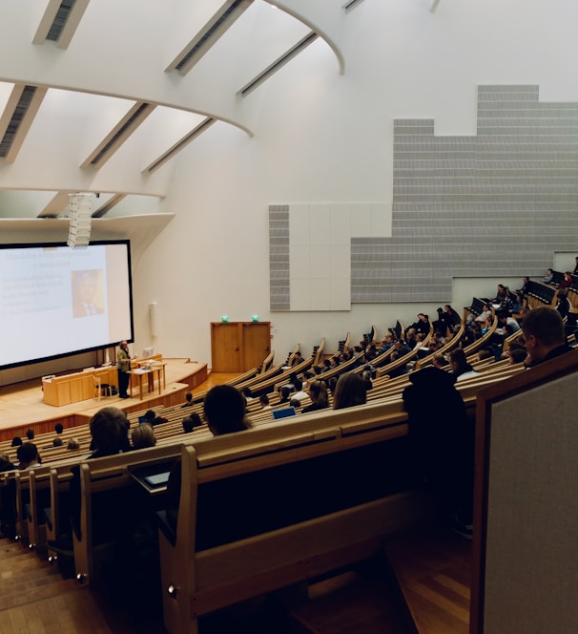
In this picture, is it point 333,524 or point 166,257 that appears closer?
point 333,524

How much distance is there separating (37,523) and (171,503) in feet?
7.89

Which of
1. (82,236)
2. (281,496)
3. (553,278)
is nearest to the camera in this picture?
(281,496)

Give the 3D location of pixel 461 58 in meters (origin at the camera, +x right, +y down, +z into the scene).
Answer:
(3.68, -5.51, 13.73)

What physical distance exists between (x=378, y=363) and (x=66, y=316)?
616 cm

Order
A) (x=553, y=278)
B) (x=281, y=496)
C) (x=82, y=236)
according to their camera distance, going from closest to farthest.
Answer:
(x=281, y=496) → (x=82, y=236) → (x=553, y=278)

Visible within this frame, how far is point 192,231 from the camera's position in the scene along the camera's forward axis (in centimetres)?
1444

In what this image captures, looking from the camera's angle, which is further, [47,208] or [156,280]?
[156,280]

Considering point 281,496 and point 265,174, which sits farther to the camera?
point 265,174

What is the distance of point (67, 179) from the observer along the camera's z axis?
442 inches

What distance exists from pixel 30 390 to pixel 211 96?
6.36m

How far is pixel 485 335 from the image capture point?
32.3ft

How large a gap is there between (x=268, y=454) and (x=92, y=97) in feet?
32.6

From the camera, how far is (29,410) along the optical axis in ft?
35.3

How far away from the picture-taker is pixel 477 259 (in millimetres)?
14359

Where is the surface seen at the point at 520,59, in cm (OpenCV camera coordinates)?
(495, -550, 1377)

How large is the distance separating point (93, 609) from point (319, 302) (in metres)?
11.9

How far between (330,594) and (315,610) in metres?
0.14

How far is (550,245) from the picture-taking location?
14.3m

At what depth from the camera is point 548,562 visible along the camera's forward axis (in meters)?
1.34

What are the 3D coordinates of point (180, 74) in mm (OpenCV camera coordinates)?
(-1604, -3582, 9531)

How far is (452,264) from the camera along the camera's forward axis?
14406mm

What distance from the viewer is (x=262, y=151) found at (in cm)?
1402
